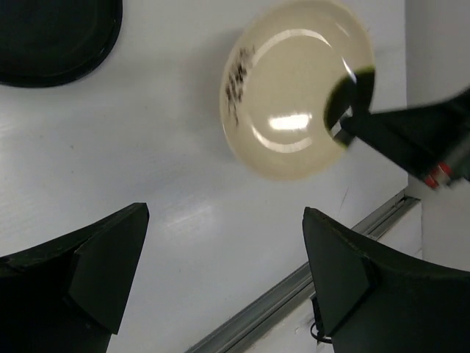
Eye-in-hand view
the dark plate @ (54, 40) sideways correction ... 14.0cm left
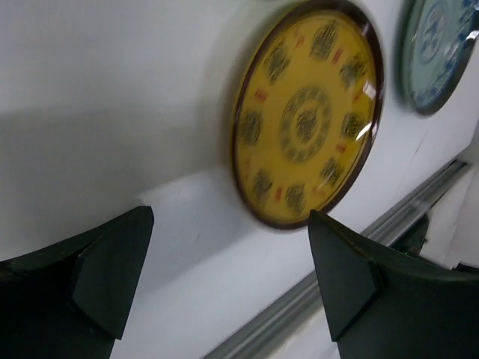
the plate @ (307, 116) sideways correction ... 5.2cm right
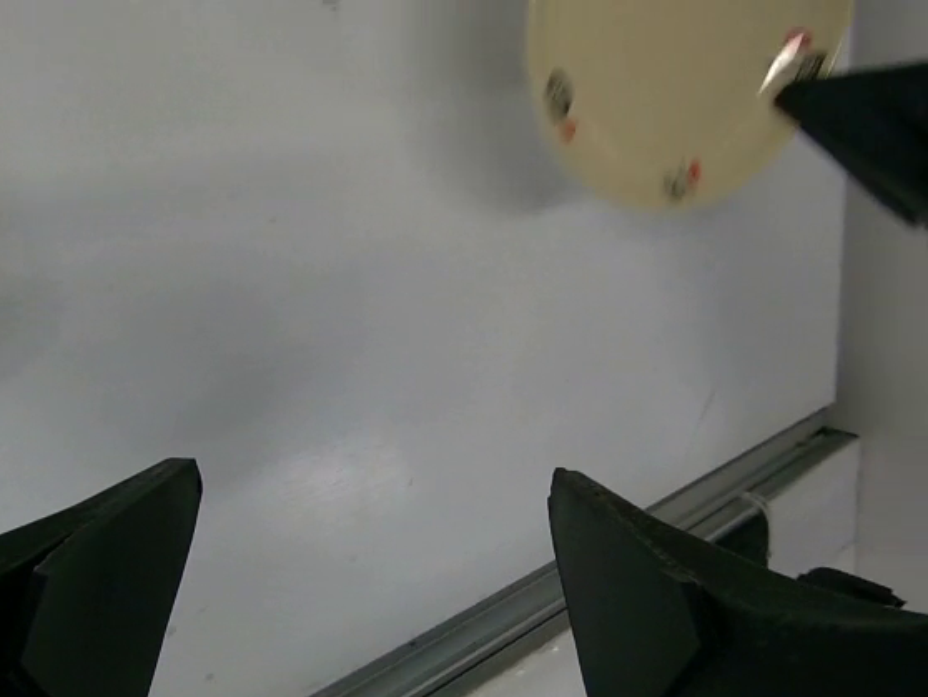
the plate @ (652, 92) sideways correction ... 11.7cm right
